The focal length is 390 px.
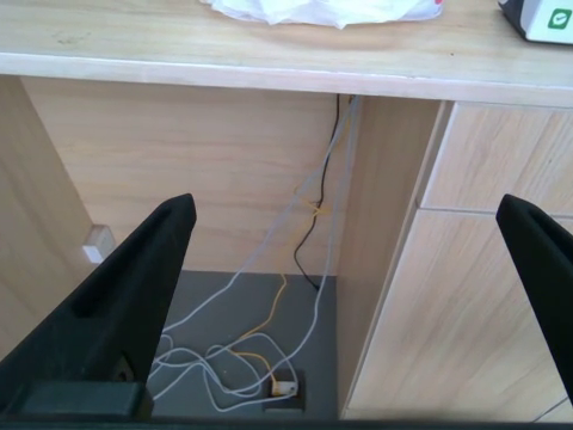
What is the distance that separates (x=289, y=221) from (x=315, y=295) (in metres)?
0.271

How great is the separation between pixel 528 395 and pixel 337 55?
0.838 meters

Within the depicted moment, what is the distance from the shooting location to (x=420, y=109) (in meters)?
0.389

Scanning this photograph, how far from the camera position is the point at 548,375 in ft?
2.334

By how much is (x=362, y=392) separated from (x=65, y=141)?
91.0 centimetres

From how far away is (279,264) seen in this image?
128.4 centimetres

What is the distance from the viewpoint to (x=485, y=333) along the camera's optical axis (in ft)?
2.012

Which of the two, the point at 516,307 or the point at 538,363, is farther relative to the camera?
the point at 538,363

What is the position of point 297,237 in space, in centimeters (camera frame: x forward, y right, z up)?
(118.2, 3.4, -6.8)

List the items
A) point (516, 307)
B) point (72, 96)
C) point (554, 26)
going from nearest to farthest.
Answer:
point (554, 26)
point (516, 307)
point (72, 96)

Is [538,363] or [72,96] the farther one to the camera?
[72,96]

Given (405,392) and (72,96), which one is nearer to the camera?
(405,392)

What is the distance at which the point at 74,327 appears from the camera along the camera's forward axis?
0.080 metres

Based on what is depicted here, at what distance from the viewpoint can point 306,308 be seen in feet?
3.982

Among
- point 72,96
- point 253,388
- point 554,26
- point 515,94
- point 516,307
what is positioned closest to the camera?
point 515,94

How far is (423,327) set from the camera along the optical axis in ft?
1.986

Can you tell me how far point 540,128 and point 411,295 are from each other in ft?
0.975

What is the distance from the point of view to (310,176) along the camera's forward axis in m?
1.010

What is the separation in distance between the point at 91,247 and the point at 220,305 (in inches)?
15.86

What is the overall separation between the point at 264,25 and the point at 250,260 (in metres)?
0.972

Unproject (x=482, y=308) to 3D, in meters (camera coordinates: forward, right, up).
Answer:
(0.568, 0.297, -0.142)

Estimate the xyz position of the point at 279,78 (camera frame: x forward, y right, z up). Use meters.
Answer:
(0.314, -0.005, 0.108)

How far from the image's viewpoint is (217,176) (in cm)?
104.4
